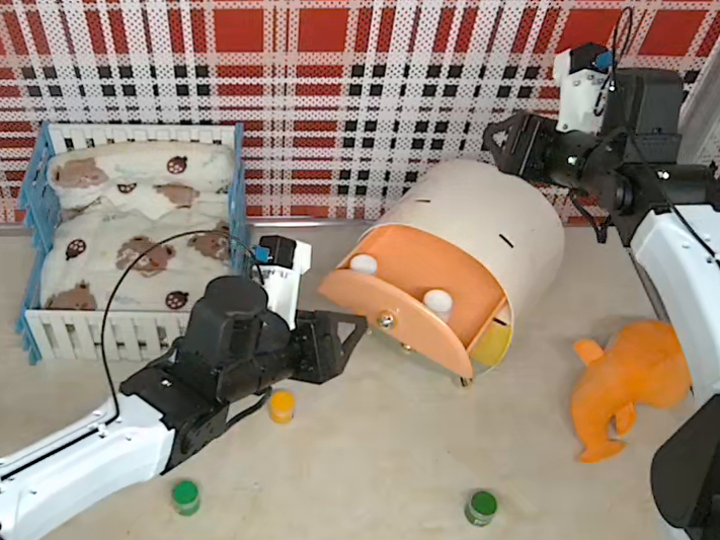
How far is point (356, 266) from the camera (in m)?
0.909
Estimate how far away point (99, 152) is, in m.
1.069
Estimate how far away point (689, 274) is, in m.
0.583
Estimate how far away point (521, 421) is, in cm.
100.5
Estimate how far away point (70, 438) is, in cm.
55.0
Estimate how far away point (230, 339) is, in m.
0.640
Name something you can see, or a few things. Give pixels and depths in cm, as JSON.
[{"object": "green paint can", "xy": [185, 496], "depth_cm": 90.1}]
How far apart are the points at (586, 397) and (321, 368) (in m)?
0.456
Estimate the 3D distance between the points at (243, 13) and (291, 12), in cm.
6.4
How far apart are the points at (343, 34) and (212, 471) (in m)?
0.616
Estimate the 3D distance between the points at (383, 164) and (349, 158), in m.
0.059
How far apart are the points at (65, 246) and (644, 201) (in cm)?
76.4
